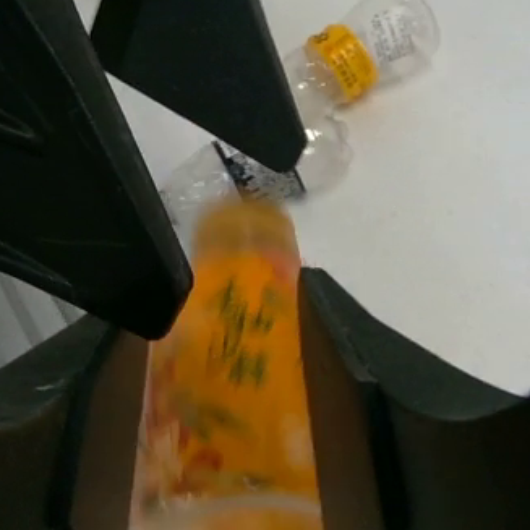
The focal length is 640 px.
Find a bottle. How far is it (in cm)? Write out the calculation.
Pixel: (388, 38)
Opposite edges: (344, 18), (376, 84)
Span in pixels = √((376 - 344)² + (84 - 18)²) = 73 px
Actual span ≈ 5.3 cm
Depth = focal length · actual span / span in pixels = 640 · 5.3 / 73 = 46.5 cm
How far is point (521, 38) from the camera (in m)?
0.489
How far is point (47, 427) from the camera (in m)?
0.066
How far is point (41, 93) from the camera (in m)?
0.093
